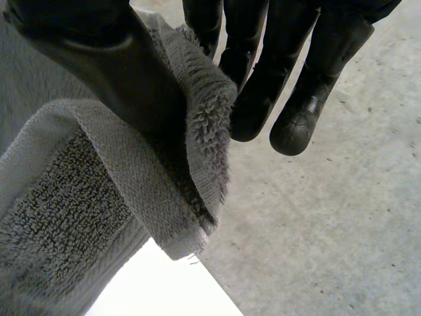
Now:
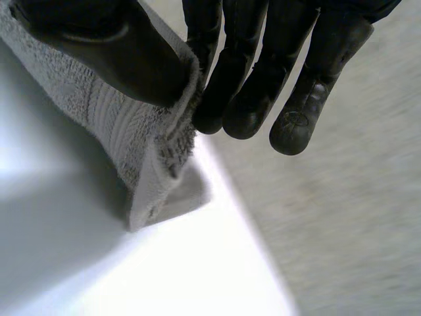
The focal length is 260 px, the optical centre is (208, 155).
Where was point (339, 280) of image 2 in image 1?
[281, 298]
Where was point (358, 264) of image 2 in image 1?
[291, 282]
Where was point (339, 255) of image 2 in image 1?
[276, 278]
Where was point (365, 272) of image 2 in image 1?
[297, 287]
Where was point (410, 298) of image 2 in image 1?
[332, 298]
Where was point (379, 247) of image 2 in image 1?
[301, 265]
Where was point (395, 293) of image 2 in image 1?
[321, 297]
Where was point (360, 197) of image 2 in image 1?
[279, 229]
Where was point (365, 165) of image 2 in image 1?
[276, 204]
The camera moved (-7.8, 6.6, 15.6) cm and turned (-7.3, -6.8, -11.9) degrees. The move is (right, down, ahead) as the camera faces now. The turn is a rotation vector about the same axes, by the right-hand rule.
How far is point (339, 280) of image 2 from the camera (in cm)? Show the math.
Match in image 1: (281, 298)
Lens distortion: small
Without the rotation = (281, 298) rotated by (7.3, 6.8, 11.9) degrees = (282, 276)
Parallax in x = 282 - 339 = -57 px
Pixels from centre = 282 - 208 = 74 px
Depth = (focal length · move right - pixels from centre · move ahead) / parallax = (260 · (-7.8) - 74 · 15.6) / (-57) = (-2028 - 1154.4) / (-57) = -3182.4 / (-57) = 55.8 cm
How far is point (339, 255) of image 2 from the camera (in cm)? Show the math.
Match in image 1: (276, 278)
Lens distortion: small
Without the rotation = (276, 278) rotated by (7.3, 6.8, 11.9) degrees = (282, 257)
Parallax in x = 282 - 339 = -57 px
Pixels from centre = 282 - 208 = 74 px
Depth = (focal length · move right - pixels from centre · move ahead) / parallax = (260 · (-7.8) - 74 · 15.6) / (-57) = (-2028 - 1154.4) / (-57) = -3182.4 / (-57) = 55.8 cm
